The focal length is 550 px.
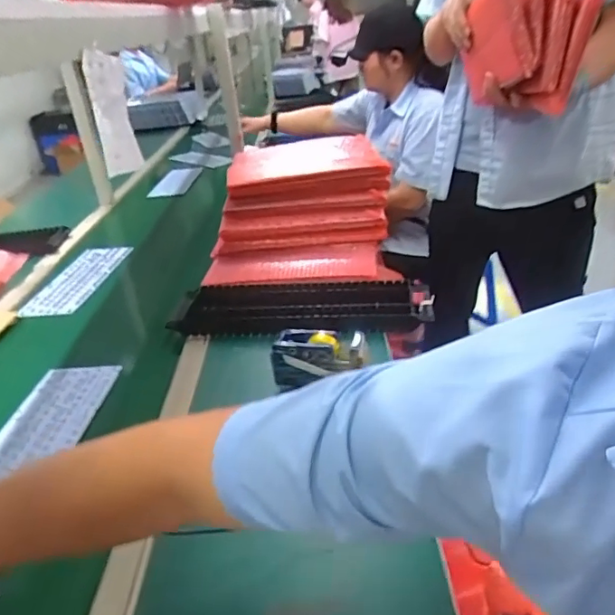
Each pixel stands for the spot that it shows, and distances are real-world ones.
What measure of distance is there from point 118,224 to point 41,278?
525 mm

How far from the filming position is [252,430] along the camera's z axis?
0.357 meters

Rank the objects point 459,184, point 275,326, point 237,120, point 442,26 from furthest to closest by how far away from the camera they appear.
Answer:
point 237,120 → point 459,184 → point 442,26 → point 275,326

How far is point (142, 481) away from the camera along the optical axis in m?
0.391

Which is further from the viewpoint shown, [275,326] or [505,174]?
[505,174]

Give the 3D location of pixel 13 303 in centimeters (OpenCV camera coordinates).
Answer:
(-61.1, -0.8, 114.9)

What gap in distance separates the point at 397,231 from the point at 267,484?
1.469 metres

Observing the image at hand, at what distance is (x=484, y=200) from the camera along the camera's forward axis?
1.170 m

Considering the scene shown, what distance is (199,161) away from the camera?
216.9cm

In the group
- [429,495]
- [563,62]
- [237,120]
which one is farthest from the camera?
[237,120]

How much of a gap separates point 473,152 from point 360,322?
0.509m

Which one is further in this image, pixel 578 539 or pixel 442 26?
pixel 442 26

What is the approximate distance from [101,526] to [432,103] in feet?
4.676

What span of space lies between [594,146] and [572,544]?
1.073 metres

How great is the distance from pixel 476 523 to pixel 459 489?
2.7 centimetres

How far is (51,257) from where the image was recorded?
4.347ft

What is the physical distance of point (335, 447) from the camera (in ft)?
1.041

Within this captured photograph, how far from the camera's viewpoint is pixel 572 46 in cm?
73.7

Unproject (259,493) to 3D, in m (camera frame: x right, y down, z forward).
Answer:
(-0.030, 0.114, 0.338)

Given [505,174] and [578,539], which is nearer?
[578,539]

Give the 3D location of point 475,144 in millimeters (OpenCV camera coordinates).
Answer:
(352, -343, 1162)

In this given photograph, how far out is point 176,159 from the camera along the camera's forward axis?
7.165 feet

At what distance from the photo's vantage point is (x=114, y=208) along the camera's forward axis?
1.716 meters
